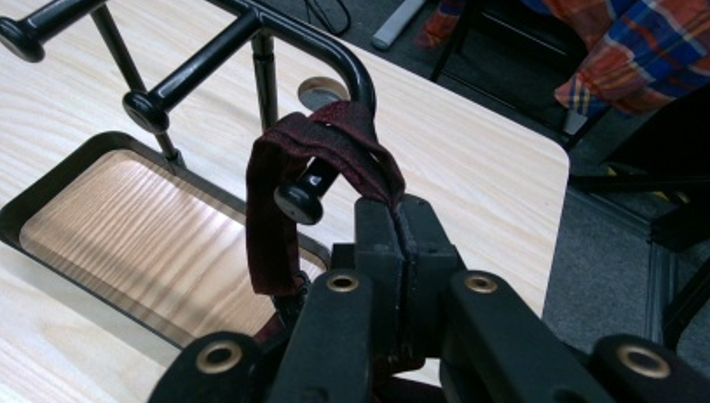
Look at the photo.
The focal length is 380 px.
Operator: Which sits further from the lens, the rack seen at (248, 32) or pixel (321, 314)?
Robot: the rack seen at (248, 32)
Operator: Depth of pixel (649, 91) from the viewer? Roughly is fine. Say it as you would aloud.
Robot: eighty-one centimetres
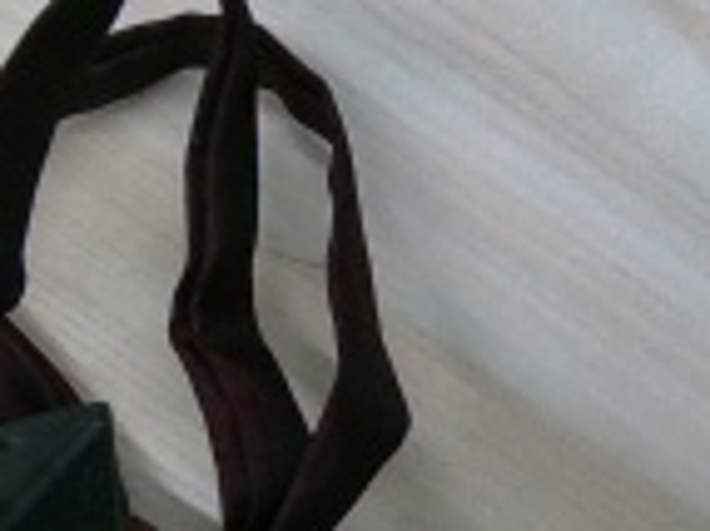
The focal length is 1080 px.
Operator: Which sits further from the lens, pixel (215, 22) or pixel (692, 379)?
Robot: pixel (215, 22)
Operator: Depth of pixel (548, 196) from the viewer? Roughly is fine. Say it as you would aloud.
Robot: eighteen centimetres
